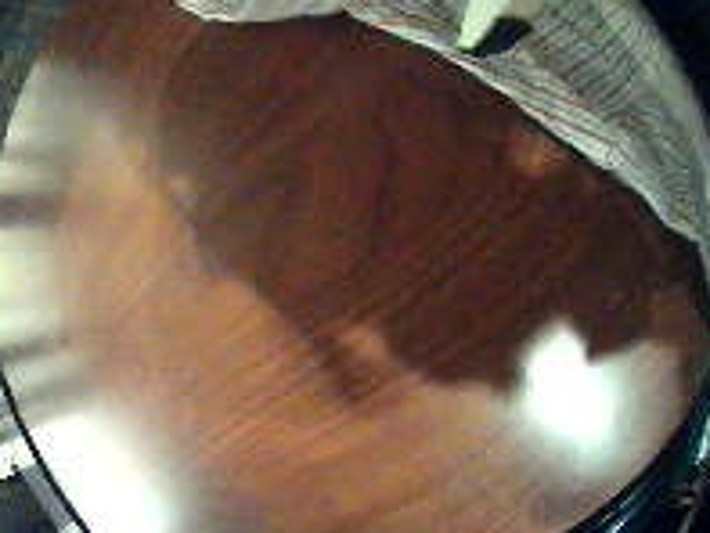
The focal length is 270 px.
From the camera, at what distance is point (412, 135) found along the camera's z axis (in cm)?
8.2

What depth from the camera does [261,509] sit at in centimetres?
10.0

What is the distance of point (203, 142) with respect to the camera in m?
0.09

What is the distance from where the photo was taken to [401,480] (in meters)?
0.09

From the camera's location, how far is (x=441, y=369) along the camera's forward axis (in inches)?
3.33

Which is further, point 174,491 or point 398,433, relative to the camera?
point 174,491

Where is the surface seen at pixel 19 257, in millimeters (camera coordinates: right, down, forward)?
(-337, -25, 137)

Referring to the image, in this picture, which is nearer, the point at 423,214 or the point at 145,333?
the point at 423,214

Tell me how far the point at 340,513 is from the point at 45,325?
11.11 inches

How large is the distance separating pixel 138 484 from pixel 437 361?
9.14 inches

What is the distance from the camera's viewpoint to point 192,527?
11.2 centimetres

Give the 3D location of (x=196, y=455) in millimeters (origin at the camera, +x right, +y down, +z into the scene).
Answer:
(-78, 103, 105)

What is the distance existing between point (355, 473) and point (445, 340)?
6.4 cm

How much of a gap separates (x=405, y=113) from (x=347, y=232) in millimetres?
42

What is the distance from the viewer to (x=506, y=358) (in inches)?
3.20

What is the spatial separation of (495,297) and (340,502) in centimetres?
10.2

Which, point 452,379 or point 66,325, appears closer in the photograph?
point 452,379

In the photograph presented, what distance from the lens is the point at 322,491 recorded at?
94 mm

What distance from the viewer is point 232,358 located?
0.319 ft

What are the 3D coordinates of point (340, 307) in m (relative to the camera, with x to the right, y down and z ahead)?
(-0.004, 0.013, 0.089)

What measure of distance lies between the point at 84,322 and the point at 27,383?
0.938 feet
